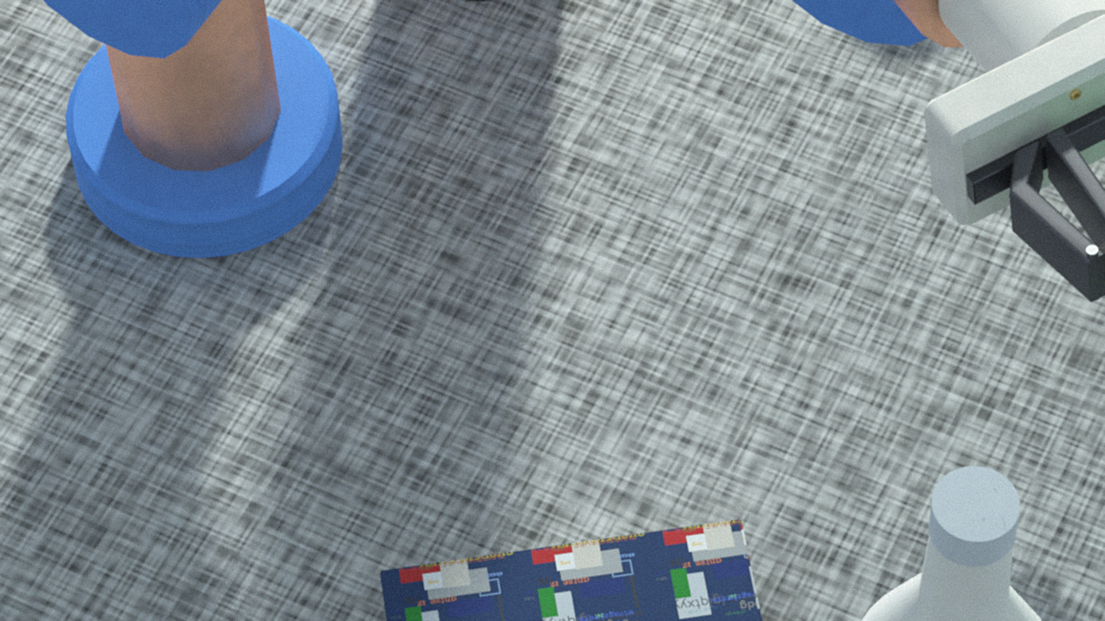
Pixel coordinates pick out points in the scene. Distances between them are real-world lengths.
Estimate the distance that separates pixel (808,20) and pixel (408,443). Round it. 1 foot.
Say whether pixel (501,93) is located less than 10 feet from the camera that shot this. Yes.
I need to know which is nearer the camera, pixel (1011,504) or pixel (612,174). Pixel (1011,504).
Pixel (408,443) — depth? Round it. 5 feet.
